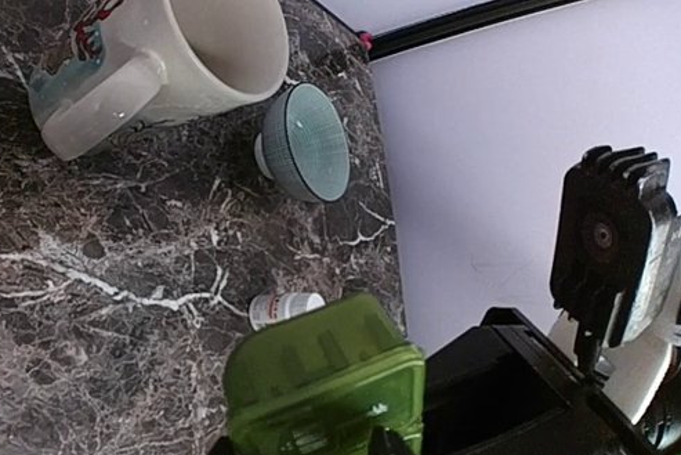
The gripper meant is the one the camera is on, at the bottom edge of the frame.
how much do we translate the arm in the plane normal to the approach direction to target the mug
Left 1.9 inches, up 2.8 inches.

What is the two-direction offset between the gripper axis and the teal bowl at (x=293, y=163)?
Left 0.3 inches, down 1.6 inches.

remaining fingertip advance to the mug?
4.9 inches.

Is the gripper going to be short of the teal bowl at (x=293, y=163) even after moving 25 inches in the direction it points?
No.

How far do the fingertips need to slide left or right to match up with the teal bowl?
Left 0.3 inches.

